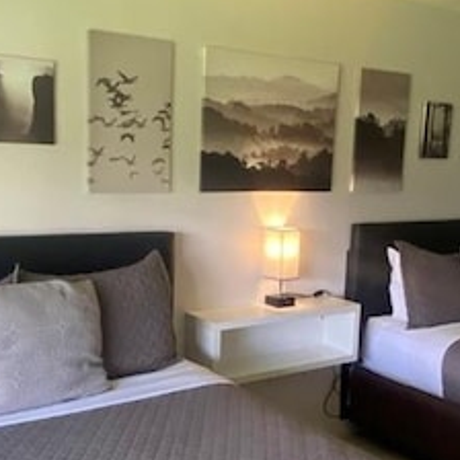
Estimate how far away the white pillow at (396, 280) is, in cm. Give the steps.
Endpoints: (394, 244), (400, 323)
True size ~ 40.2 cm
Size in pixels = sqrt((400 - 394)**2 + (323 - 244)**2) = 79 px
Focal length ~ 690 px
Depth = focal length * true size / size in pixels = 690 * 40.2 / 79 = 351.1 cm
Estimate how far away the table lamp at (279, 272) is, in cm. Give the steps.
Endpoints: (281, 225), (281, 308)
True size ~ 38.2 cm
Size in pixels = 308 - 225 = 83 px
Depth = focal length * true size / size in pixels = 690 * 38.2 / 83 = 317.6 cm
